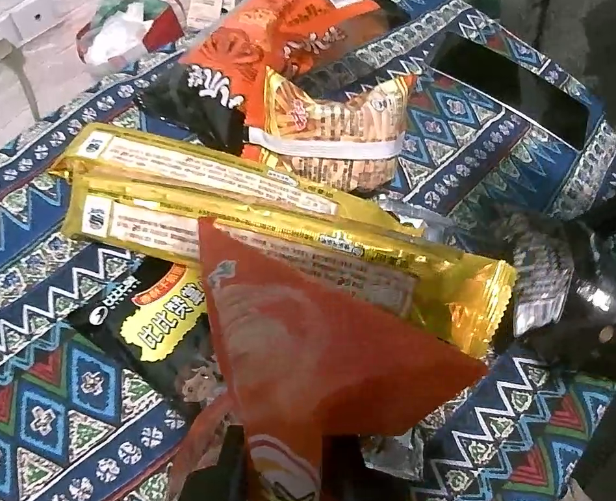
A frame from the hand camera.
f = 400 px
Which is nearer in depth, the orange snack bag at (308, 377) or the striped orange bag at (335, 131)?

The orange snack bag is closest.

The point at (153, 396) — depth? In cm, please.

16.9 cm.

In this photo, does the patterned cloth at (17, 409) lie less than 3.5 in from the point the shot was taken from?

no

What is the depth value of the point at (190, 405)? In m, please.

Estimated at 0.146 m.

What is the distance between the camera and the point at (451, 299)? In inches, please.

I'd estimate 5.8 in.

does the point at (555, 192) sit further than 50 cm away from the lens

no

